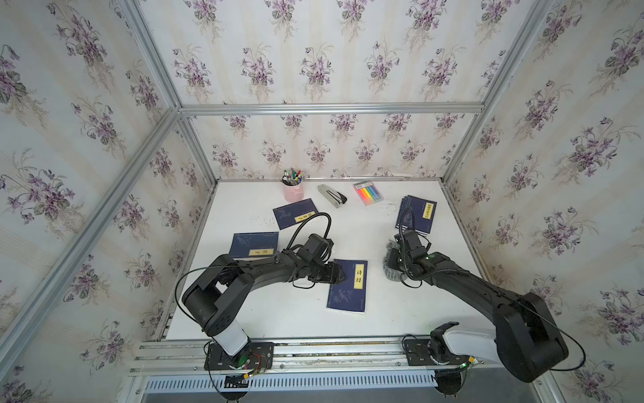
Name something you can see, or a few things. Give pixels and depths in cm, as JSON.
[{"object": "grey black stapler", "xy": [336, 200], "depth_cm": 111.9}, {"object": "aluminium base rail", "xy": [387, 354], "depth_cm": 76.4}, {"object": "blue book", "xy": [247, 245], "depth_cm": 98.4}, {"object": "pink pen cup", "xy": [293, 194], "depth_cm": 108.1}, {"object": "blue book", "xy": [288, 215], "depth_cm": 108.6}]
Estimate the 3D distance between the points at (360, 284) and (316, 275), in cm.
19.9
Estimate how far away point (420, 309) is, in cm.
84.4
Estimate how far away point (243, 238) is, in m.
1.010
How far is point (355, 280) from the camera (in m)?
0.883
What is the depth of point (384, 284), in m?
0.896
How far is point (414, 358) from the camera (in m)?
0.742
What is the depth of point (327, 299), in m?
0.858
